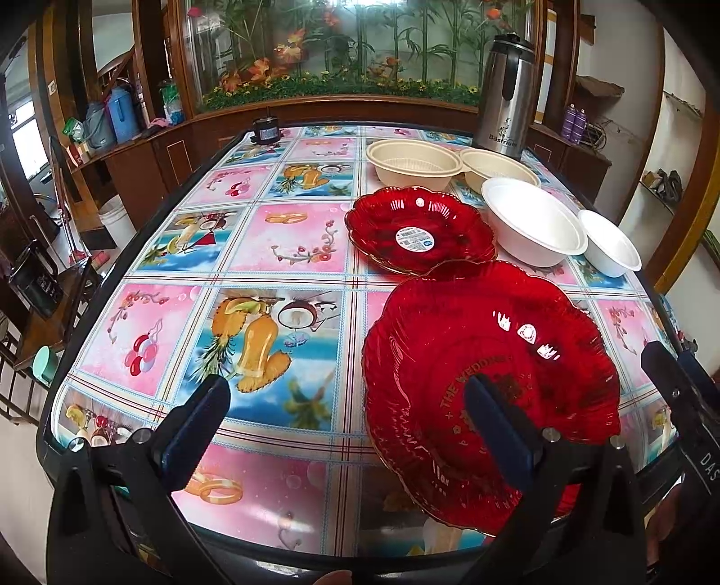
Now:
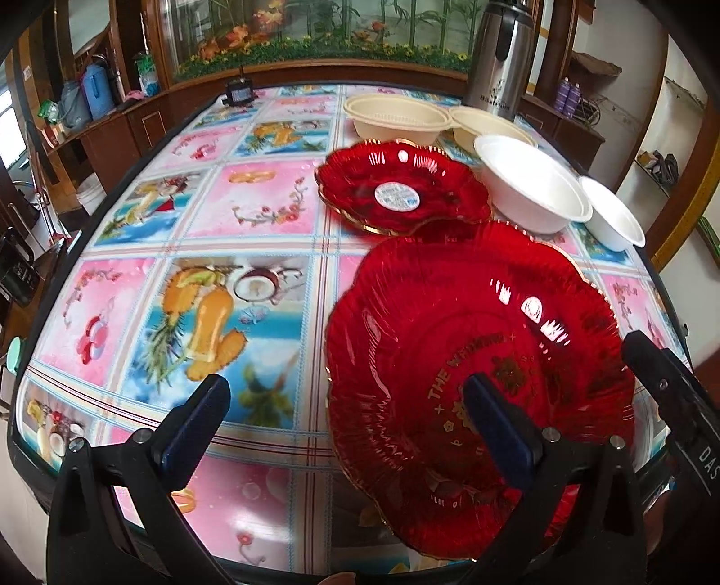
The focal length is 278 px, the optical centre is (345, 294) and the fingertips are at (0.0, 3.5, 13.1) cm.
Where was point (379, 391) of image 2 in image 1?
[403, 400]
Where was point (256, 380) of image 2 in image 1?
[300, 392]
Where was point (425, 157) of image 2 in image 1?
[439, 203]
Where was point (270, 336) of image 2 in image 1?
[311, 357]
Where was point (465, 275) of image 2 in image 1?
[472, 307]
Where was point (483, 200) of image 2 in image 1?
[488, 241]
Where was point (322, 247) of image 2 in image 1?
[352, 284]
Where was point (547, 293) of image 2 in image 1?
[543, 320]
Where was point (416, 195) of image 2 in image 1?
[431, 237]
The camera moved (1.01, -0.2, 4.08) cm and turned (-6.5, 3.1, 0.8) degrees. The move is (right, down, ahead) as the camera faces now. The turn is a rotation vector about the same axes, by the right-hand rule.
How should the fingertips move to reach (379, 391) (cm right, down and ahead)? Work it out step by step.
Match in image 1: (403, 400)
Lens distortion: too large to triangulate
Estimated depth ~ 13.6 cm
Right of the camera ~ 1.8 cm
Down from the camera ~ 4.9 cm
Offset = (right, down, depth) - fingertips = (1.8, 4.9, 13.6) - (0.0, 3.5, 13.1) = (1.8, 1.4, 0.5) cm
Between the fingers? maybe
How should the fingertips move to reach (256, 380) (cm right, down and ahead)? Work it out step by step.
Match in image 1: (300, 392)
Lens distortion: too large to triangulate
Estimated depth ~ 15.3 cm
Right of the camera ~ -5.3 cm
Down from the camera ~ 5.1 cm
Offset = (right, down, depth) - fingertips = (-5.3, 5.1, 15.3) - (0.0, 3.5, 13.1) = (-5.3, 1.6, 2.2) cm
Between the fingers? no
